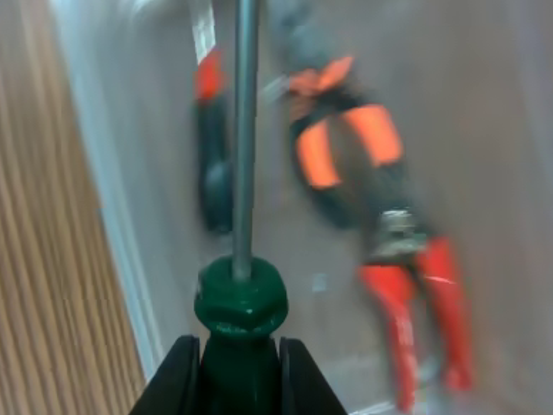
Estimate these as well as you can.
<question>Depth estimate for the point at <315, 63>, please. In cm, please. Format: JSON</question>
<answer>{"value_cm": 28}</answer>
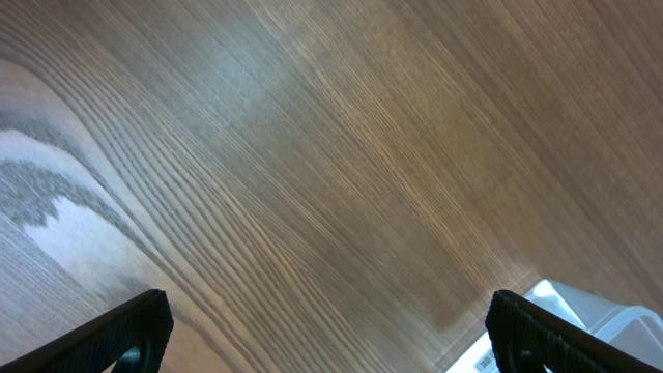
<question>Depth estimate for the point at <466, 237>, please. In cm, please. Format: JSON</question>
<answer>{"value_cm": 34}</answer>
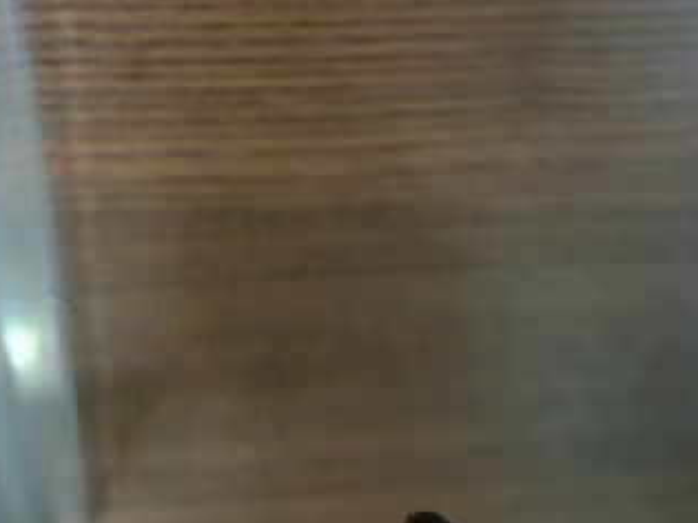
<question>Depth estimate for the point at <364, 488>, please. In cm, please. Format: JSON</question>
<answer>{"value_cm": 19}</answer>
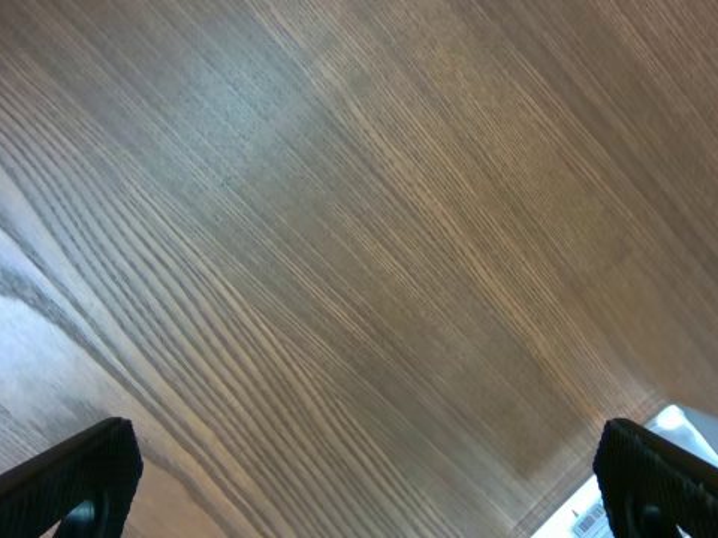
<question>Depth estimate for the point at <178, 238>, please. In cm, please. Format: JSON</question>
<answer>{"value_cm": 30}</answer>
